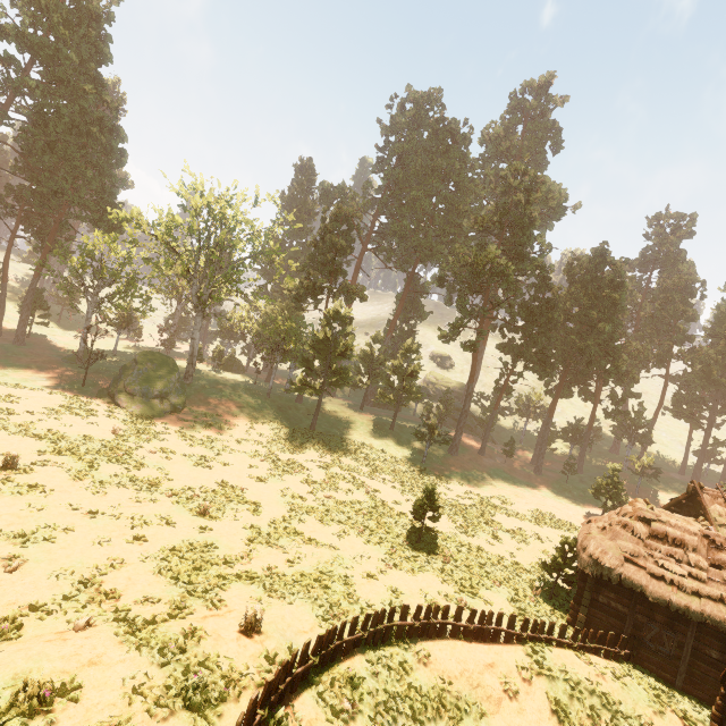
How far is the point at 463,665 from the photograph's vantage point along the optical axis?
13266 millimetres

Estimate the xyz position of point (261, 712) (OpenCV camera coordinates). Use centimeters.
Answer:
(-224, 771, 800)

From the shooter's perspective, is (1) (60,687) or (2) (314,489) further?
(2) (314,489)

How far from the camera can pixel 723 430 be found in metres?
79.2

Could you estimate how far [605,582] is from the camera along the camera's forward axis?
1714 centimetres

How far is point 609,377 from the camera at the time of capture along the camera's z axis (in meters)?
44.3

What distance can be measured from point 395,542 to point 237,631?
1173cm

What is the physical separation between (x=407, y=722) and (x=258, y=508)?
12.4 metres

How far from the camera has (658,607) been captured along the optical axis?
16.0m

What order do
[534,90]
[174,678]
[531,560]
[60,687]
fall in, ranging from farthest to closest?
[534,90] → [531,560] → [174,678] → [60,687]

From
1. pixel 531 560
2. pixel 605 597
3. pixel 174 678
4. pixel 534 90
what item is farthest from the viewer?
pixel 534 90

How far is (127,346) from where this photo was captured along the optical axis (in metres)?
57.0

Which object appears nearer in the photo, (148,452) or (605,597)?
(605,597)

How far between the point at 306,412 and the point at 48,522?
29.6 m

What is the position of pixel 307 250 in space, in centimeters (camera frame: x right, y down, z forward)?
(-1037, -2128, 6844)

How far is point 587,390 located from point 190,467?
5200cm

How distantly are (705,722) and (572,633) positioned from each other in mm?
4568

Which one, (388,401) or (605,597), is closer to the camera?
(605,597)

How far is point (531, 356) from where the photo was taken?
45.5 metres

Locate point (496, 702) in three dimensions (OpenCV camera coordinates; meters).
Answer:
(4.69, 11.95, 12.77)

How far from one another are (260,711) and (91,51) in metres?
57.4

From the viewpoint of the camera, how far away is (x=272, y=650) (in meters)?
10.7

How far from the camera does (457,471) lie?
3972 cm
